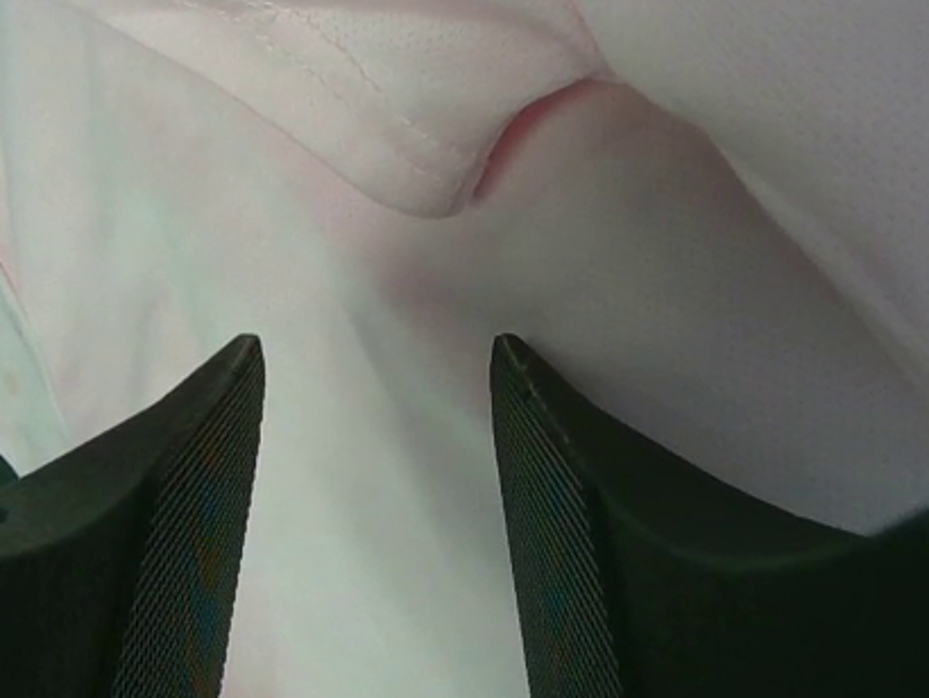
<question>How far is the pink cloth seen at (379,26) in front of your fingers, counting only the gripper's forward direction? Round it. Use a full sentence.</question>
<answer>The forward offset of the pink cloth from the gripper's fingertips along the gripper's pointing direction is 0.04m.</answer>
